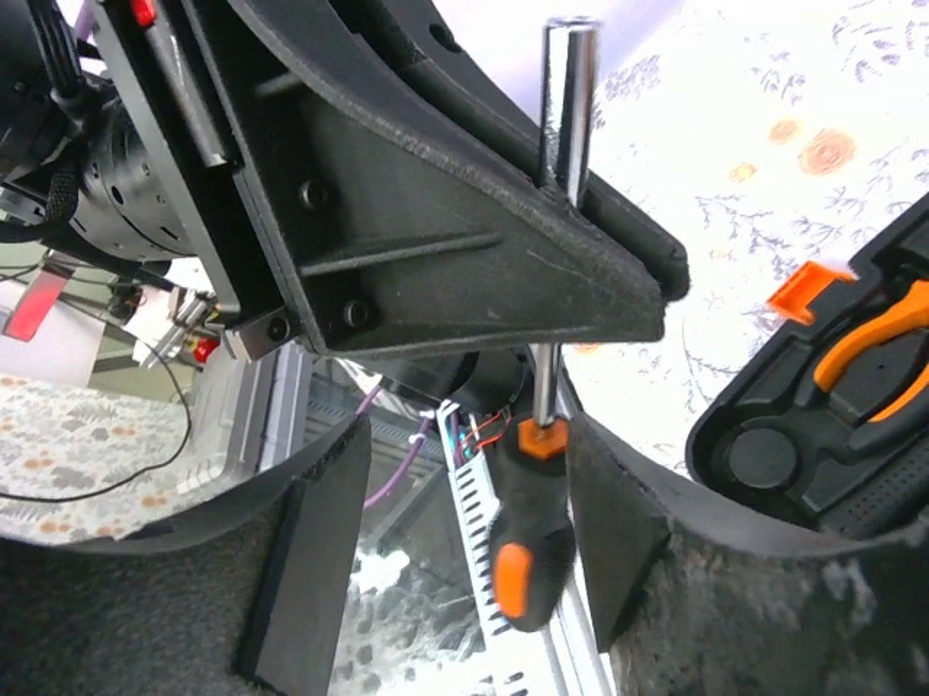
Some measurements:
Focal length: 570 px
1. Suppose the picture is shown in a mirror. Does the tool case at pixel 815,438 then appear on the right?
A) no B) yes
A
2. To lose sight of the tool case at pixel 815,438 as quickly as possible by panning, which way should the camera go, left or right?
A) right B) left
B
